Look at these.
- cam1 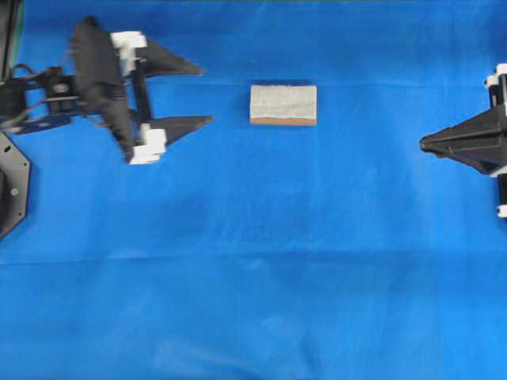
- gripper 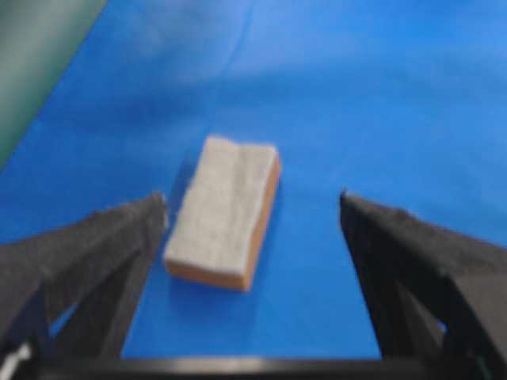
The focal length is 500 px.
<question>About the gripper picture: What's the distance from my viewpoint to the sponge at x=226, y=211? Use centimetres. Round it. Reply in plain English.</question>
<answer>Close to 32 cm.</answer>
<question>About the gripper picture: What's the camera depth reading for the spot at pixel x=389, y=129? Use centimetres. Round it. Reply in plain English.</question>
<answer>Looks like 39 cm.</answer>
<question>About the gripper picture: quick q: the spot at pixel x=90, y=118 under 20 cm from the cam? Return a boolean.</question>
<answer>false</answer>
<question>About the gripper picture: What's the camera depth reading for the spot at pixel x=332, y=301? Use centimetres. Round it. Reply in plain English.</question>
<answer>Maybe 31 cm.</answer>
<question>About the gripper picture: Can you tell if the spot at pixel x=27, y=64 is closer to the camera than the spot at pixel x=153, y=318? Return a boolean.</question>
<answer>false</answer>
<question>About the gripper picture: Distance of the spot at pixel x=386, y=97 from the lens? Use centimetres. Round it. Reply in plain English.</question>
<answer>Roughly 41 cm.</answer>
